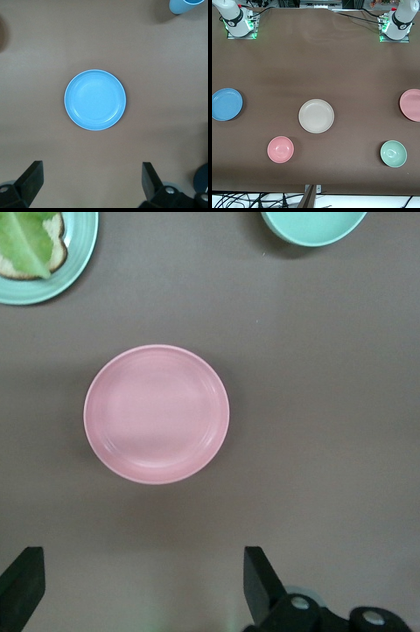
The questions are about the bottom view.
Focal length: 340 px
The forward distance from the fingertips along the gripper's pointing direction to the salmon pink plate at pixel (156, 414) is 0.32 m.
